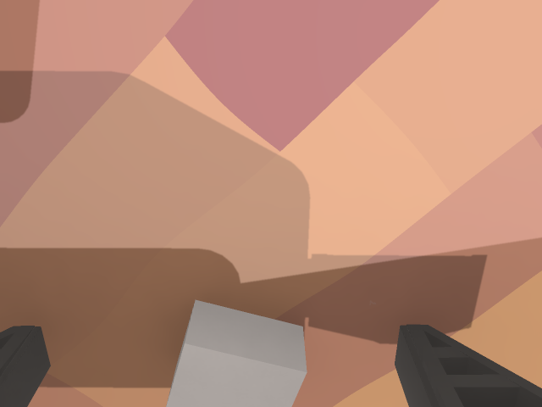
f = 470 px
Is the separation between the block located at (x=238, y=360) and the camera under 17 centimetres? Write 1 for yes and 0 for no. 1
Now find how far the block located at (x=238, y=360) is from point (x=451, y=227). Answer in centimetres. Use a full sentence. The segment joining point (x=451, y=227) and the block located at (x=238, y=360) has a length of 5.2 centimetres.
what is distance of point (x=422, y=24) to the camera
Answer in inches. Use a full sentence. Point (x=422, y=24) has a depth from the camera of 3.3 inches.
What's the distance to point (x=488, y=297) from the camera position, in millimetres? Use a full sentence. Seen from the camera, point (x=488, y=297) lies at a depth of 107 millimetres.
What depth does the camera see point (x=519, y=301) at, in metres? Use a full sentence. Point (x=519, y=301) lies at roughly 0.107 metres from the camera.
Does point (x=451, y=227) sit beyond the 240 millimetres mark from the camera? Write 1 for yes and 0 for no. 0
